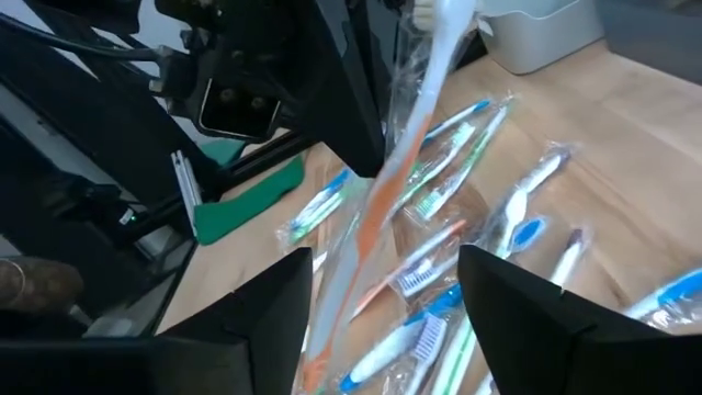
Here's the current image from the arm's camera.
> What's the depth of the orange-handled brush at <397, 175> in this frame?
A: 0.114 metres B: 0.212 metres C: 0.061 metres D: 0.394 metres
A
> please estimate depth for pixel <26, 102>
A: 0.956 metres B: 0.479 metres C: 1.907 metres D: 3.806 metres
C
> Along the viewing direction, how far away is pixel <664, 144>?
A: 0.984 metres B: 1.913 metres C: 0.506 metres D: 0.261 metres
D
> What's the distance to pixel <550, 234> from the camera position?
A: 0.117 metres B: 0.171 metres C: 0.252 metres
C
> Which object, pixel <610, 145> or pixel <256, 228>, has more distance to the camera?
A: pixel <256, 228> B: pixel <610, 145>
A
